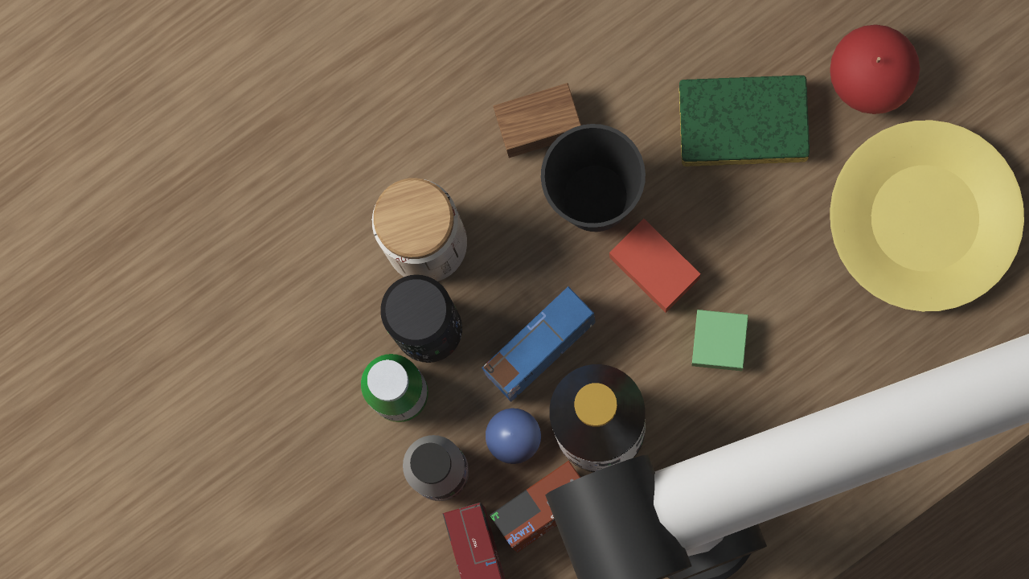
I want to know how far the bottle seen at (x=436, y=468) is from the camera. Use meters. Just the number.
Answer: 2.28
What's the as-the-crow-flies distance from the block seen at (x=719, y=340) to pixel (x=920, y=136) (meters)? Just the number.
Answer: 0.22
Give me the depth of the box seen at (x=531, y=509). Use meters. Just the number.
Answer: 2.28
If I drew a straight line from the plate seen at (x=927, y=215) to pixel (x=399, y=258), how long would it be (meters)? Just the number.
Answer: 0.42
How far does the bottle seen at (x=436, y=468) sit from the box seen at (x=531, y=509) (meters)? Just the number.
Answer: 0.08
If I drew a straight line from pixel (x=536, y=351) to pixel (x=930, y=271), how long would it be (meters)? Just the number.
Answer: 0.32
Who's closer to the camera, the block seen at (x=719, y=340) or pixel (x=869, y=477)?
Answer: pixel (x=869, y=477)
